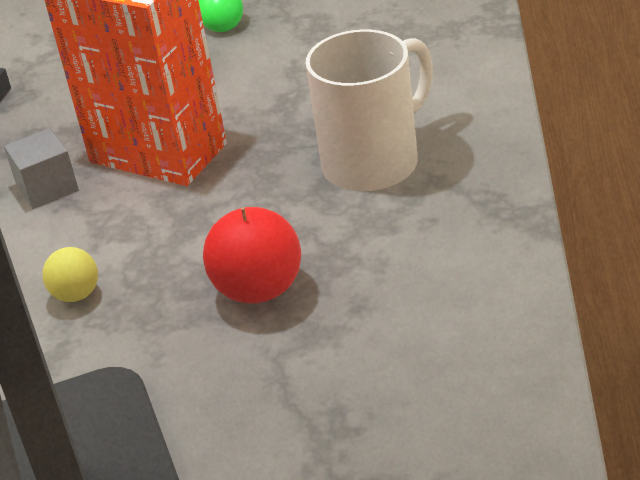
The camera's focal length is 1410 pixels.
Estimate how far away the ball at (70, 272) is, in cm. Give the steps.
Physical span ≈ 3.9 cm
Endpoints: (70, 247), (70, 301)
Span in pixels = 301 - 247 = 54 px
Depth = focal length · physical span / span in pixels = 1410 · 3.9 / 54 = 101.8 cm
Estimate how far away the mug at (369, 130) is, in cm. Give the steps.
Physical span ≈ 12.3 cm
Endpoints: (369, 30), (369, 190)
Span in pixels = 190 - 30 = 160 px
Depth = focal length · physical span / span in pixels = 1410 · 12.3 / 160 = 108.4 cm
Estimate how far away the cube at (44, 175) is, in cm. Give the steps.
Physical span ≈ 5.4 cm
Endpoints: (29, 136), (54, 199)
Span in pixels = √((54 - 29)² + (199 - 136)²) = 68 px
Depth = focal length · physical span / span in pixels = 1410 · 5.4 / 68 = 112.0 cm
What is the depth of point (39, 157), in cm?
110.8
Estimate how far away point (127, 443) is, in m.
0.901
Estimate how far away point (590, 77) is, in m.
2.420
